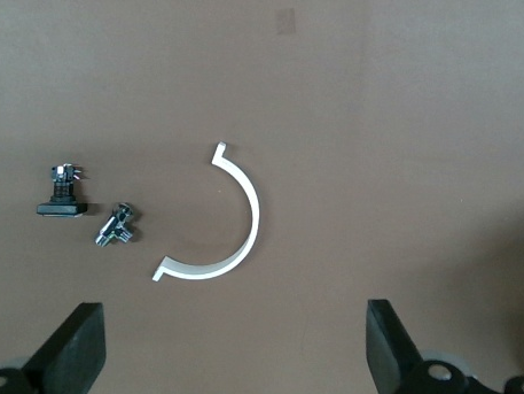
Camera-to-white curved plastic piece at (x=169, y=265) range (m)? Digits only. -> 0.57
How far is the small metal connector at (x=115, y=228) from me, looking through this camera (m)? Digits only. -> 0.56
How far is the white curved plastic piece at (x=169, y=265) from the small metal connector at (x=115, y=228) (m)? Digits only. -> 0.08
